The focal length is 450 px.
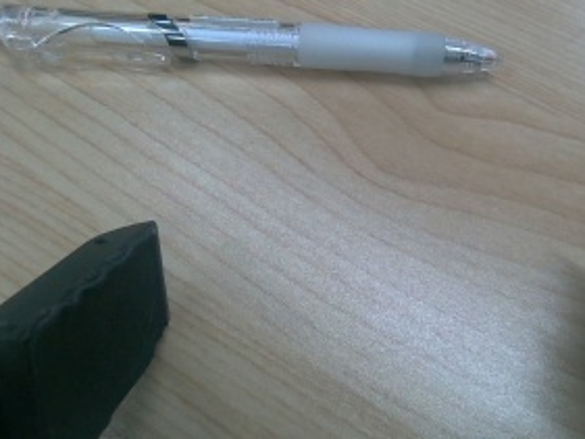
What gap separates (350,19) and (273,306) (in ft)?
0.295

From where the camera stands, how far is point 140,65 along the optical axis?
0.442 ft

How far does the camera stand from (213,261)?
10.6 cm

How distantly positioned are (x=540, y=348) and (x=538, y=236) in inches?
1.03

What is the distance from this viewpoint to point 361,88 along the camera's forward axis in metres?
0.123

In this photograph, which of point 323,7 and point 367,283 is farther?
point 323,7

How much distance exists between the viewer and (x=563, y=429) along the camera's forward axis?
0.084 meters

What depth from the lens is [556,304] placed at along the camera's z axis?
0.094m

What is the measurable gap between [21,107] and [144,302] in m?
0.084

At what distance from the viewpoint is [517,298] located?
3.76 inches

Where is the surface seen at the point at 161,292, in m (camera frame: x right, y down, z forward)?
(-0.024, 0.013, 0.087)

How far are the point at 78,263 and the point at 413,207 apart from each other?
71mm

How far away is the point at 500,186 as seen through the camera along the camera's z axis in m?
0.107

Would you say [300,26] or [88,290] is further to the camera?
[300,26]

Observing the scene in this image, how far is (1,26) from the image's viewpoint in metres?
0.136

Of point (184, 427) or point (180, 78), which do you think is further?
point (180, 78)

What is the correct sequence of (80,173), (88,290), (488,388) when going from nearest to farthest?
(88,290) → (488,388) → (80,173)

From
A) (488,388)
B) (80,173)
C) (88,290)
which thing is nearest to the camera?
(88,290)

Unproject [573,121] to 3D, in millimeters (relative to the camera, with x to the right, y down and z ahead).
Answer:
(75, -26, 113)

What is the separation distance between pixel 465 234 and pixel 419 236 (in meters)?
0.011

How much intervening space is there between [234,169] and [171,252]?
0.083 ft

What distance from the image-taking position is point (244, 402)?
0.302 ft

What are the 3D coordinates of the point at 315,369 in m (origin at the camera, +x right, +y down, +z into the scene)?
(0.005, 0.031, 0.093)
